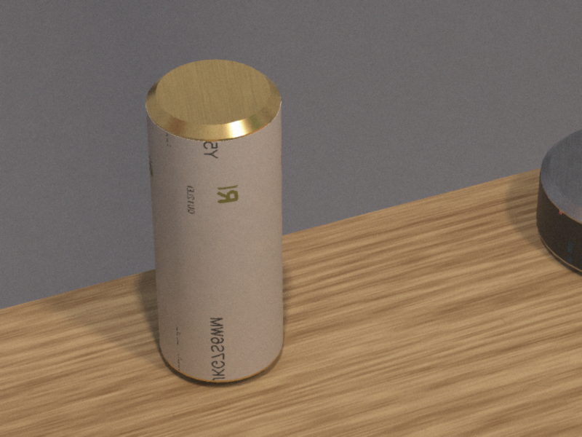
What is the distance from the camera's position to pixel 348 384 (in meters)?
0.861

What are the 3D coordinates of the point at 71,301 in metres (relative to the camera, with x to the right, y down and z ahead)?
(-0.097, 0.037, 0.904)

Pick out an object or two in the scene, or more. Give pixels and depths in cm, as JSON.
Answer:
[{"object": "can", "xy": [217, 218], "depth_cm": 80.2}]

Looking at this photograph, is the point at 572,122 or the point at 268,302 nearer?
the point at 268,302

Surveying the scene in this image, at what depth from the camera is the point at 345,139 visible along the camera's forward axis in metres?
2.156

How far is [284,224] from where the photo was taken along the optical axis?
2.042 metres

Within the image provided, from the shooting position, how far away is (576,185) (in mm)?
911

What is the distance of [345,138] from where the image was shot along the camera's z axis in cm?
215.7

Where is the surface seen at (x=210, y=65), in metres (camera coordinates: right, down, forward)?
(-0.032, -0.061, 0.811)

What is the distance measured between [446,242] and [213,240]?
0.535ft

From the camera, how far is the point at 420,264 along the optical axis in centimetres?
92.3

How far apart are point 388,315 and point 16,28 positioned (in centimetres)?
150.0

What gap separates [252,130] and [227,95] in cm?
2.1

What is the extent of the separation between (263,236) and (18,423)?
0.131m

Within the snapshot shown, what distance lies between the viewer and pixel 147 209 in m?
2.063

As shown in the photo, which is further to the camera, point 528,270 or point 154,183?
point 528,270

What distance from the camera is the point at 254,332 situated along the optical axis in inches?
33.28

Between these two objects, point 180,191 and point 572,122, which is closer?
point 180,191
